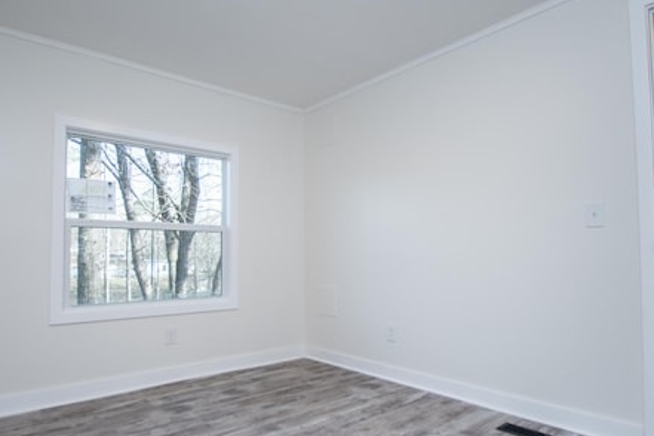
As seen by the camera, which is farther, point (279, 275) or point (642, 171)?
point (279, 275)

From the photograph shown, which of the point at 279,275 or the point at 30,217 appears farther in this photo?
the point at 279,275

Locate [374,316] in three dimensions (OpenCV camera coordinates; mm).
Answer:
(402, 856, 3586)

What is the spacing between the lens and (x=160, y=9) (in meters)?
2.64

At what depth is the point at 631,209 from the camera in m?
2.28

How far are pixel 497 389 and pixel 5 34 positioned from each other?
4016mm

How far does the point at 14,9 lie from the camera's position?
258cm

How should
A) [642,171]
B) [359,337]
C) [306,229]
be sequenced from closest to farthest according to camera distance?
[642,171] < [359,337] < [306,229]

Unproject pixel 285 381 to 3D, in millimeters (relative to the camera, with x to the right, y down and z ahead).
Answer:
(-343, 1338, 3328)

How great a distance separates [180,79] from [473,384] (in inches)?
130

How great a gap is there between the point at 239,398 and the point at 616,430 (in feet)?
7.45

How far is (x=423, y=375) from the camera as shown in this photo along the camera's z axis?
3.15 meters

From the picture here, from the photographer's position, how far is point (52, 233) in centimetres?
284

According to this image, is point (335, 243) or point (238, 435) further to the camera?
point (335, 243)

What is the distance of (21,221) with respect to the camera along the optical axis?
2.73m

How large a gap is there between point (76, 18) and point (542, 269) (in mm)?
3312

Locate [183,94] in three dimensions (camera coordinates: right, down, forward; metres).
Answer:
(-1.24, -1.05, 3.61)

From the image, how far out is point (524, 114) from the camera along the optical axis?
2756 millimetres

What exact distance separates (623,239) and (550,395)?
39.0 inches

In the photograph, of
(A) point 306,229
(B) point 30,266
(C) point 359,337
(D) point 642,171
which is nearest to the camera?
(D) point 642,171

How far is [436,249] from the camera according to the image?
3.15m

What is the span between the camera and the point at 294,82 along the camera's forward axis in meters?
3.78

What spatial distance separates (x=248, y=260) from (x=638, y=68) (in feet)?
10.2
